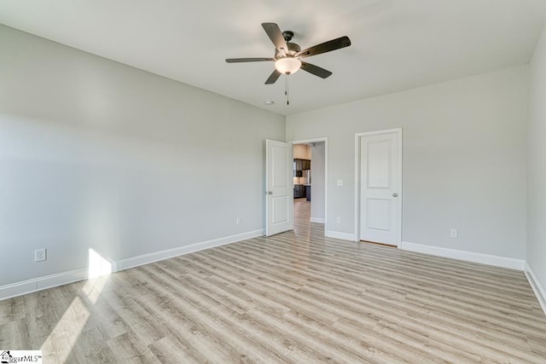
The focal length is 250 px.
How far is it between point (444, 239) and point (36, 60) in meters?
5.80

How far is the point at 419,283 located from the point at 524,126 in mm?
2531

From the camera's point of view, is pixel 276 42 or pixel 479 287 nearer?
pixel 276 42

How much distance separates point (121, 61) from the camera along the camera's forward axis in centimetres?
330

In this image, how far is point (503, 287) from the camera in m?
2.83

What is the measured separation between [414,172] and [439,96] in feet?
4.05

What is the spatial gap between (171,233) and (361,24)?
3.68 metres

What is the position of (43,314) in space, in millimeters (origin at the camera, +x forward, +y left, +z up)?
(2279, 2079, -1204)

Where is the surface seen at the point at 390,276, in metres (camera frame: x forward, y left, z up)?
(3.16, -1.47, -1.19)

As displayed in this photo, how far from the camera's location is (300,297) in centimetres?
262

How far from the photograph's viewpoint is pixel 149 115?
3643mm

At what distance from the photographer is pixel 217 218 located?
4582 mm

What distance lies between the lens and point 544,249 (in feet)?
7.89

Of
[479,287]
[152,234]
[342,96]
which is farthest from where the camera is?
[342,96]

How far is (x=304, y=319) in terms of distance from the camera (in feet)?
7.26

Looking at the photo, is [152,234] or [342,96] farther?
[342,96]

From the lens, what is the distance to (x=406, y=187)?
4.28 metres

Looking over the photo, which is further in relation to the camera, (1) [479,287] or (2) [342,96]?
(2) [342,96]

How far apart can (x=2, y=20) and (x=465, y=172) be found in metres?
5.83

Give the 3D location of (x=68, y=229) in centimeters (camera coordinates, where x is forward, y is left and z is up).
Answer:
(294, 238, -56)

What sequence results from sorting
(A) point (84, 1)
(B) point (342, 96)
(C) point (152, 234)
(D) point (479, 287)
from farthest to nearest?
(B) point (342, 96) → (C) point (152, 234) → (D) point (479, 287) → (A) point (84, 1)

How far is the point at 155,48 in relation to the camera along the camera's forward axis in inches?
116

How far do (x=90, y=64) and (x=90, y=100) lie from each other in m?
0.44
